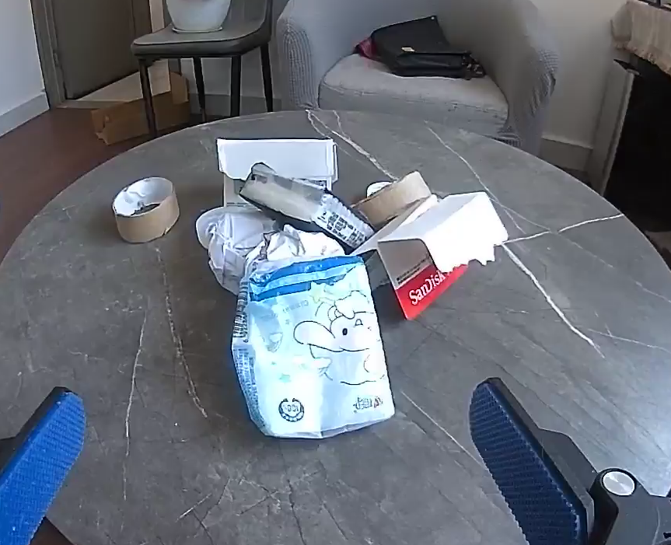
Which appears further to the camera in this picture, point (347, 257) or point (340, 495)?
point (347, 257)

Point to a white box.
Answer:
[277,158]

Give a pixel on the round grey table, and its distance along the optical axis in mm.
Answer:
(198, 501), 165 mm

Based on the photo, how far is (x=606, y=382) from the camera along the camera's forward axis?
22.0 cm

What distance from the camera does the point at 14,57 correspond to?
5.810ft

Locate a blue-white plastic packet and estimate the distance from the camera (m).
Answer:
(316, 354), 0.200 m

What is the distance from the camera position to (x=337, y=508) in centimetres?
16.9

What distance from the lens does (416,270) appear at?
255mm

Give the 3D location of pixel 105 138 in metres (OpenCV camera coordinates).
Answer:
(-0.913, -0.534, 1.697)

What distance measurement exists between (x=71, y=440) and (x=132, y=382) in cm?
12.0

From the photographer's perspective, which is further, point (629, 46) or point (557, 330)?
point (629, 46)

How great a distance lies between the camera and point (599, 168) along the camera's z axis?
4.855 ft

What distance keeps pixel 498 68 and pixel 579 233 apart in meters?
1.034

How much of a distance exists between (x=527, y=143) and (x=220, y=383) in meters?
1.103

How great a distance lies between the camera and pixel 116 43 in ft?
7.741

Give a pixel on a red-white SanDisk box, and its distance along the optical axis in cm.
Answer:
[432,253], 22.0 cm

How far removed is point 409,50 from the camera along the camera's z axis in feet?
3.995

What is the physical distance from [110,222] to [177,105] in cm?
167.6

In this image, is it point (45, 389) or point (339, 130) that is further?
point (339, 130)

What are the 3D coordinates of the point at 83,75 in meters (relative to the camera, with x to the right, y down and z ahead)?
(-1.375, -1.091, 2.213)

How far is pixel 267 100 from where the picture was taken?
175.6cm
